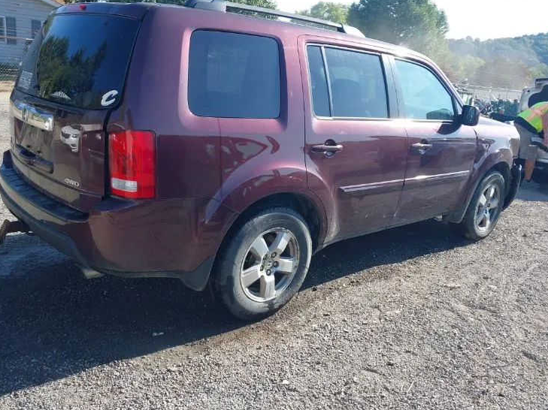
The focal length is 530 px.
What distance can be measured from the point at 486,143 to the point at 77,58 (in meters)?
3.91

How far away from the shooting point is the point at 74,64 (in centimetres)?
317

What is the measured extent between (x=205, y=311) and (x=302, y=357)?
825 mm

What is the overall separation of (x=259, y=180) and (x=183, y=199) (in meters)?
0.52

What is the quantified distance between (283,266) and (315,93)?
1.22 m

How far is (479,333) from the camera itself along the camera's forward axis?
3.66 m

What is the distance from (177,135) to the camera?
9.51 ft

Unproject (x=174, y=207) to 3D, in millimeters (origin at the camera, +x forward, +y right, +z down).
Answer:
(2959, -553, 15)

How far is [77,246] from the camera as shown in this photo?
298cm

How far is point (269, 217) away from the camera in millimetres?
3404

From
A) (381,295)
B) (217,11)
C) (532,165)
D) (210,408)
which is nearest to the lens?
(210,408)

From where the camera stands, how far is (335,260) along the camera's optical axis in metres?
4.83

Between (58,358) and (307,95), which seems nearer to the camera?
(58,358)

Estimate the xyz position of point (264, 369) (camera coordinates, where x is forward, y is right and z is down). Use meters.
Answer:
(3.09, -0.06, 0.96)

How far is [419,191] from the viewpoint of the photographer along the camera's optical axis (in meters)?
4.60

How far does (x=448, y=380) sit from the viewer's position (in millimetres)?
3093

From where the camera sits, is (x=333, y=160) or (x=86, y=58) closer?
(x=86, y=58)

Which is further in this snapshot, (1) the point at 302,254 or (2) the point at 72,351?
(1) the point at 302,254

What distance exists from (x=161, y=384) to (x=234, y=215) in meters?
1.03

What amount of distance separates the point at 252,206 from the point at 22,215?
58.3 inches

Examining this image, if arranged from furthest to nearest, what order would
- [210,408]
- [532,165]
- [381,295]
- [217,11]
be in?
[532,165] → [381,295] → [217,11] → [210,408]

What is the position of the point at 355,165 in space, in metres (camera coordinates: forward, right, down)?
(3.90, 0.60, -0.29)

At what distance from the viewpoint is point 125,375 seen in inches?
115
